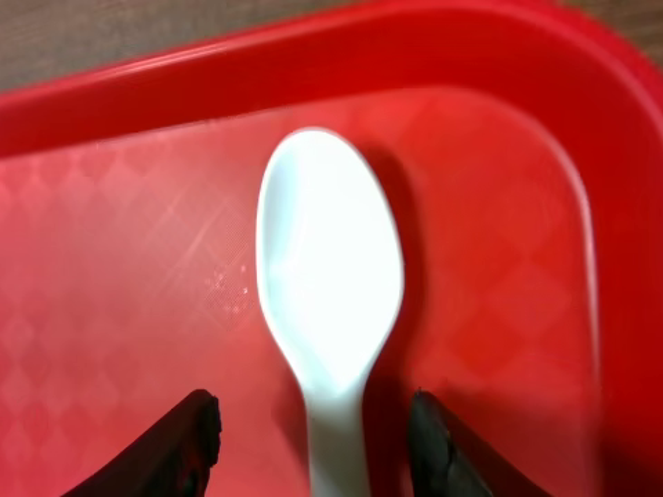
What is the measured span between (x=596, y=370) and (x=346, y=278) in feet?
0.172

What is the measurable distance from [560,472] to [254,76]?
10.8 cm

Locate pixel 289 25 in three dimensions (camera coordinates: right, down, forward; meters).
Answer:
(-0.009, -0.048, 0.096)

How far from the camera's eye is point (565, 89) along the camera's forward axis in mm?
86

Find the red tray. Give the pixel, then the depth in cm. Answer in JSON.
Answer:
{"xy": [37, 249], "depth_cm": 13.8}

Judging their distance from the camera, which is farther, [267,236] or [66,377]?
[66,377]

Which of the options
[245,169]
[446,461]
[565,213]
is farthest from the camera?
[245,169]

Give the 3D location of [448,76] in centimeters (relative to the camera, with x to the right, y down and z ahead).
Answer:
(2.5, -3.7, 9.9)

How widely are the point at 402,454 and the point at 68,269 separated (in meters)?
0.110

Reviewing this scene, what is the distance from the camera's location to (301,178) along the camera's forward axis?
100 millimetres

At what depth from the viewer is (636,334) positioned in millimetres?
83

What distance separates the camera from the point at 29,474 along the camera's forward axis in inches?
5.31

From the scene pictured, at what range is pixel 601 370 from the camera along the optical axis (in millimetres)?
89

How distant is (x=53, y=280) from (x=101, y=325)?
24mm

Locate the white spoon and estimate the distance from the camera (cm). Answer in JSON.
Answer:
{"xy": [329, 276], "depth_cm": 9.8}

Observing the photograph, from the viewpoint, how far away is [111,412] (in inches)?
4.97

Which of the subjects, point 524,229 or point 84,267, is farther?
point 84,267

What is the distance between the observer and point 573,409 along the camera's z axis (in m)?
0.091

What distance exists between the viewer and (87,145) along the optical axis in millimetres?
133
